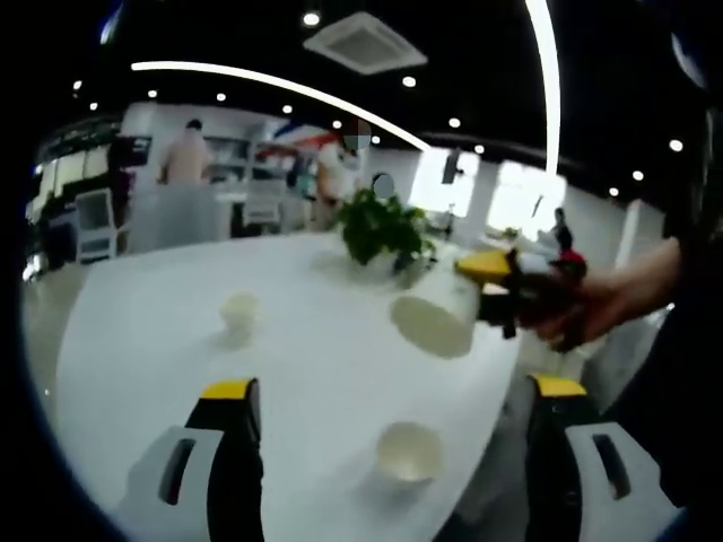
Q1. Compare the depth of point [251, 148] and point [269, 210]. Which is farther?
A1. Point [251, 148].

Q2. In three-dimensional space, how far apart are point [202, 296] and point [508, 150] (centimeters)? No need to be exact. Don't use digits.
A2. Five hundred fifty-four centimetres.

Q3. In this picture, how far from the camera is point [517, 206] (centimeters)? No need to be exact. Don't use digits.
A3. Four hundred thirty centimetres.

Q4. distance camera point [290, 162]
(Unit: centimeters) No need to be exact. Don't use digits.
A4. Four hundred sixty-five centimetres.

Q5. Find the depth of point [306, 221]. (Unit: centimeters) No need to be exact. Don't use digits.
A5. Two hundred fifty-one centimetres.

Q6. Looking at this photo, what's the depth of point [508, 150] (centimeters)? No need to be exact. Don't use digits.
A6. Four hundred fifteen centimetres.

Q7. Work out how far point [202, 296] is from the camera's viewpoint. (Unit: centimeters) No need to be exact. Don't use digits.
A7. Forty-nine centimetres.

